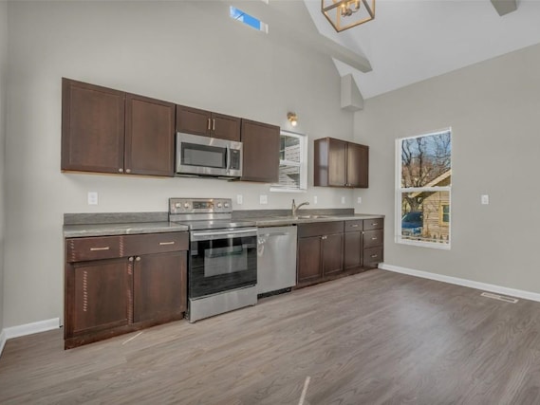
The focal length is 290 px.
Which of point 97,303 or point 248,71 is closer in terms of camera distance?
point 97,303

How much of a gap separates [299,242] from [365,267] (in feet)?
5.24

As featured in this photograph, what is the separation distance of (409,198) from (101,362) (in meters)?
4.52

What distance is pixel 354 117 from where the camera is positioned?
215 inches

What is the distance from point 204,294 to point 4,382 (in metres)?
1.44

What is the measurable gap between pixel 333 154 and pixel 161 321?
338 cm

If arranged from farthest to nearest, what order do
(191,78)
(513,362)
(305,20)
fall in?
(305,20) → (191,78) → (513,362)

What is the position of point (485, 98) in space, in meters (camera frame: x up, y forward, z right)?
(1.39, 3.79, 2.88)

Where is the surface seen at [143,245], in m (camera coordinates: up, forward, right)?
(-0.37, 2.57, -1.10)

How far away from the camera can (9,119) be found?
2.49m

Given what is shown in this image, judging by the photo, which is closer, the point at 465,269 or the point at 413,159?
the point at 465,269

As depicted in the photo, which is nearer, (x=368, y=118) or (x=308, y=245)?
(x=308, y=245)

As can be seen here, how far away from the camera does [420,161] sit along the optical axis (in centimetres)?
458

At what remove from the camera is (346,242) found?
4344 mm

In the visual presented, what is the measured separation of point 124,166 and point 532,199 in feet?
14.9

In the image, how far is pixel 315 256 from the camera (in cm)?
395

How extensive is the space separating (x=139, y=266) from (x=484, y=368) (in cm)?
276

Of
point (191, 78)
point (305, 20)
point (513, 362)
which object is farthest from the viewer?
point (305, 20)

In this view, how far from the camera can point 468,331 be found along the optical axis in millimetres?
2550

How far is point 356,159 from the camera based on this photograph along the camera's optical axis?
16.4 ft

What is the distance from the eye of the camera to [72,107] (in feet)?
8.19

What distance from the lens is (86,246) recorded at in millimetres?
2312

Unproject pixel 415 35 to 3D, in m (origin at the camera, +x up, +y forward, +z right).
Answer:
(2.39, 4.09, 2.08)
